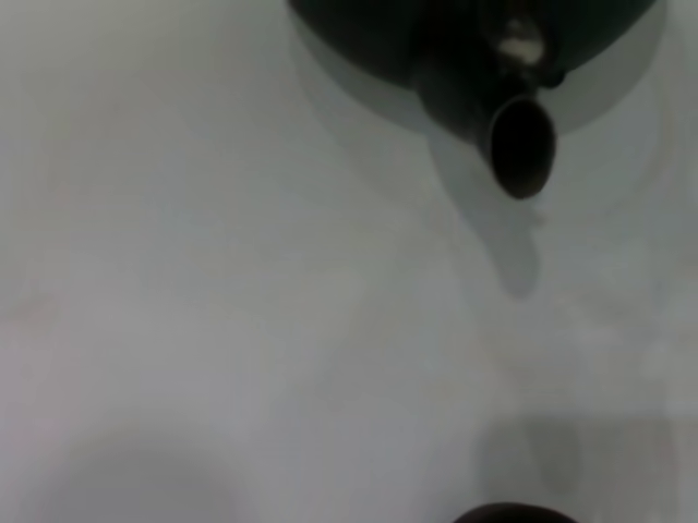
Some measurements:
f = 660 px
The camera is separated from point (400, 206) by 22.5 centimeters.
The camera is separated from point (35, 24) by 22.3 centimeters.
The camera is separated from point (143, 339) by 20.6 centimeters.
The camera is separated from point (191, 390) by 20.4 centimeters.
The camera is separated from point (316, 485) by 20.3 centimeters.
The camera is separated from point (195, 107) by 22.4 centimeters.
